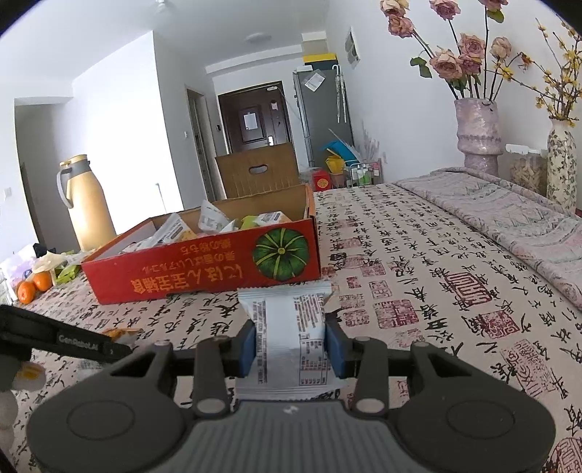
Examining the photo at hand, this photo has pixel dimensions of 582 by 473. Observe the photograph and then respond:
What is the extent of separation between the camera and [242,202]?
0.48m

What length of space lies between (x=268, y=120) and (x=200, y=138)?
143.1 cm

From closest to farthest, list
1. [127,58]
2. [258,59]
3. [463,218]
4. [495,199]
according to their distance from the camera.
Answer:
1. [463,218]
2. [495,199]
3. [127,58]
4. [258,59]

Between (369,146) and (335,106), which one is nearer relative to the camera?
(369,146)

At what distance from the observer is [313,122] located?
2.83 m

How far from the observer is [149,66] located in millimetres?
2093

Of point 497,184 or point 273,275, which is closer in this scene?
point 273,275

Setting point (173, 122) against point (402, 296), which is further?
point (173, 122)

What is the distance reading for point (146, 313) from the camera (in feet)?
0.94

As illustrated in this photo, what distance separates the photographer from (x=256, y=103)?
420.4 cm

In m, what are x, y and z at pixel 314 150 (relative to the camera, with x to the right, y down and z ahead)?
(0.263, -1.303, 2.958)

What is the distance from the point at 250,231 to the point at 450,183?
0.55 meters

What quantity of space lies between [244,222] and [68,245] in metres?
4.14

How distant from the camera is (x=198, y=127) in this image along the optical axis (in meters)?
3.46

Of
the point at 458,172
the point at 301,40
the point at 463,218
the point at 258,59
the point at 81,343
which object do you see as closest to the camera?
the point at 81,343

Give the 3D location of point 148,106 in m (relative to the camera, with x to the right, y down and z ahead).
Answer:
(-1.568, -1.714, 2.297)

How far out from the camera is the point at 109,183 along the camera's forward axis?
2.65 metres

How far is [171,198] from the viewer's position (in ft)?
9.02

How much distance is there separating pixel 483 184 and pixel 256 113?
4.67 m

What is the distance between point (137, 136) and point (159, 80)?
69.8cm

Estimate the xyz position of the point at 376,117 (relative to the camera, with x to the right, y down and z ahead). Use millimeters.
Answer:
(645, -1107, 1776)

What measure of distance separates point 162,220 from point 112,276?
0.23 m

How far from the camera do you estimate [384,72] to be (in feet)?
4.34
